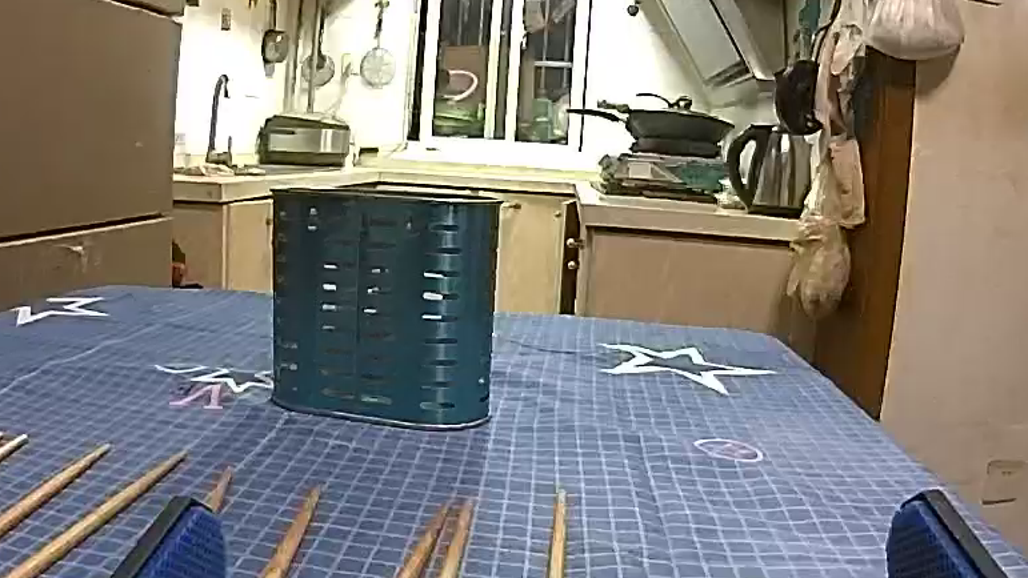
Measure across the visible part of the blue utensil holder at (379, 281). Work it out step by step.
Real size: about 13.8 cm
Opposite edges: (275, 302), (491, 314)
Size in the image = sqrt((491 - 275)^2 + (314 - 302)^2) = 216 px
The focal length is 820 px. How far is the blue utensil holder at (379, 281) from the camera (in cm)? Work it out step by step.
Distance from the camera = focal length * real size / size in the image = 820 * 13.8 / 216 = 52.4 cm
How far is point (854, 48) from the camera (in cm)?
143.8
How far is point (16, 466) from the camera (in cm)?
35.4
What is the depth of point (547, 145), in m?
3.692
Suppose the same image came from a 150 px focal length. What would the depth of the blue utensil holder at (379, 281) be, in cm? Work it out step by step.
Distance from the camera = focal length * real size / size in the image = 150 * 13.8 / 216 = 9.6 cm
